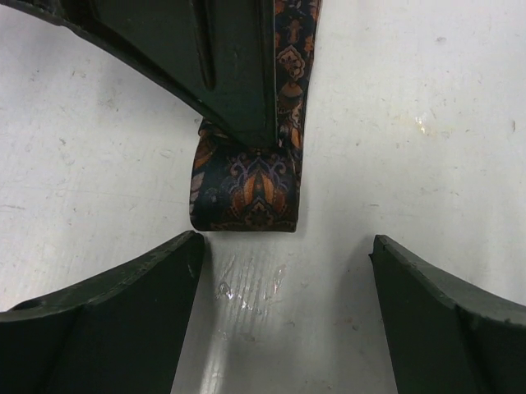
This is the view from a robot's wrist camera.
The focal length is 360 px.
L/R offset from the gripper to the fabric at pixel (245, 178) - Left by 1.5 centimeters.
the fabric depth estimate - 13.8 centimeters.
